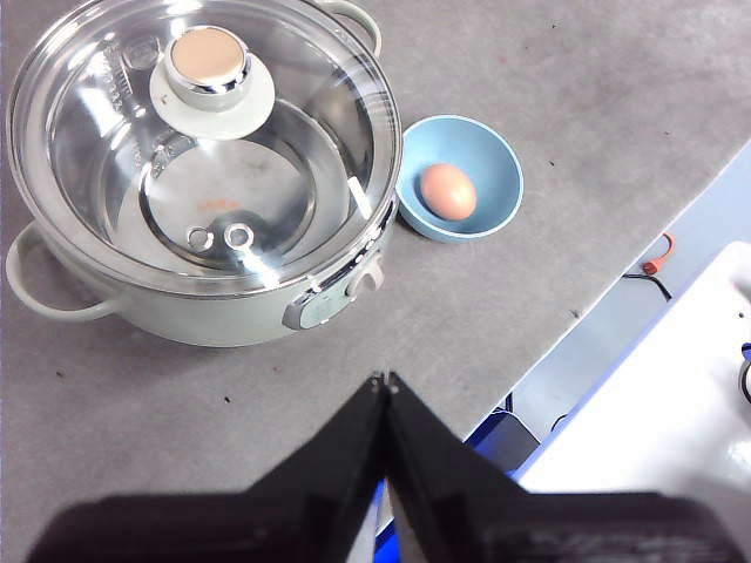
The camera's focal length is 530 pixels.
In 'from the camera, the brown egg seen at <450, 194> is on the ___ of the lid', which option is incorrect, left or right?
left
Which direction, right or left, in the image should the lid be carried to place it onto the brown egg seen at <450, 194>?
right
